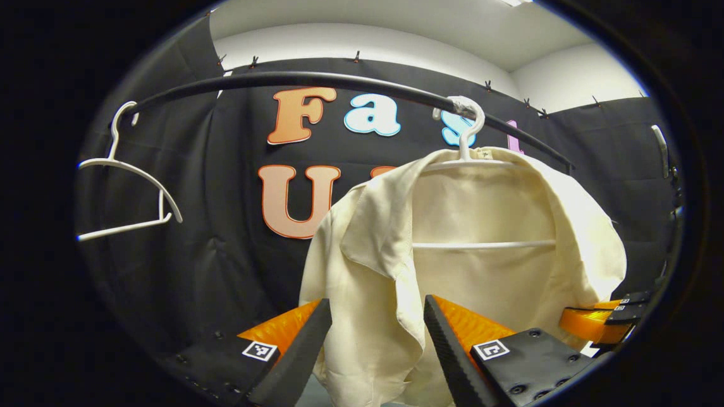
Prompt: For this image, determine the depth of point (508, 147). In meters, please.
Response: 0.822 m

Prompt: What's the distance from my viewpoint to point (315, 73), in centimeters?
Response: 15.8 cm

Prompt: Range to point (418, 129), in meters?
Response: 0.812 m

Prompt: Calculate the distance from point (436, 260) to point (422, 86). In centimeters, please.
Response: 102.3 cm

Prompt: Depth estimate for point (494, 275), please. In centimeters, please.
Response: 17.1 cm

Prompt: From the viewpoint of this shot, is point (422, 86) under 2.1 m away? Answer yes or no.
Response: yes

